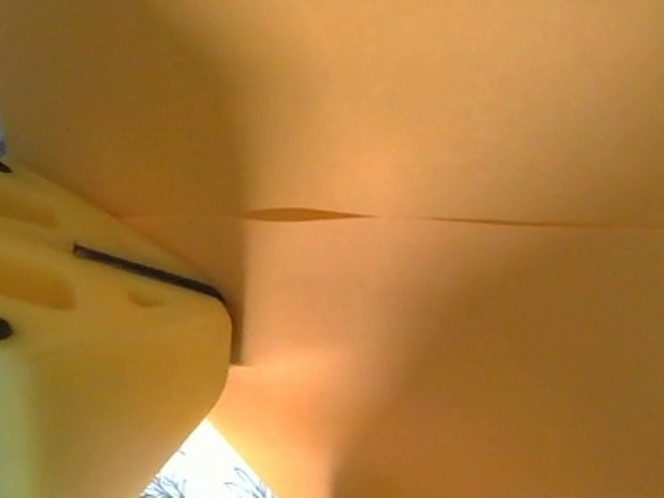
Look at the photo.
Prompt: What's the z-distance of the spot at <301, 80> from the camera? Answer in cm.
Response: 8

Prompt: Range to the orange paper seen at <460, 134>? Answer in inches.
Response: 3

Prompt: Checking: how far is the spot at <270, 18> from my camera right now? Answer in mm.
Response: 77

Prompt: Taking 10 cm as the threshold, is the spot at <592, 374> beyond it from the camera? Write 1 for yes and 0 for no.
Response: 0

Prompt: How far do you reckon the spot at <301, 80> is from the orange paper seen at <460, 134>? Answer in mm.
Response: 20

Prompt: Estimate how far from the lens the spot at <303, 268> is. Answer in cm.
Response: 8

